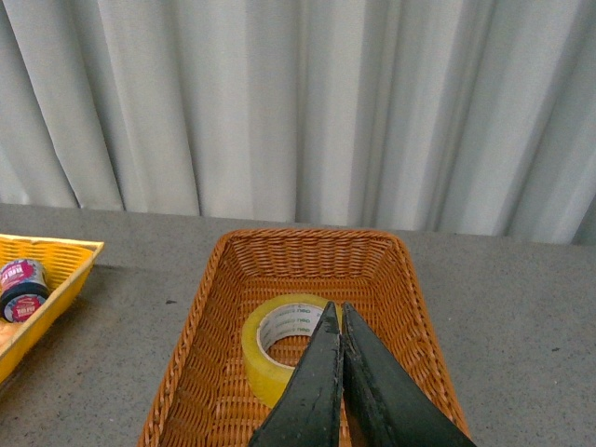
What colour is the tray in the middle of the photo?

The tray in the middle is brown.

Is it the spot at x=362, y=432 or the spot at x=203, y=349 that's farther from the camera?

the spot at x=203, y=349

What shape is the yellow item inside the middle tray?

A round ring

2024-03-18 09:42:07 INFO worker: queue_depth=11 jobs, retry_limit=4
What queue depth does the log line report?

11 jobs

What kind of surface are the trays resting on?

They are resting on a flat grey surface.

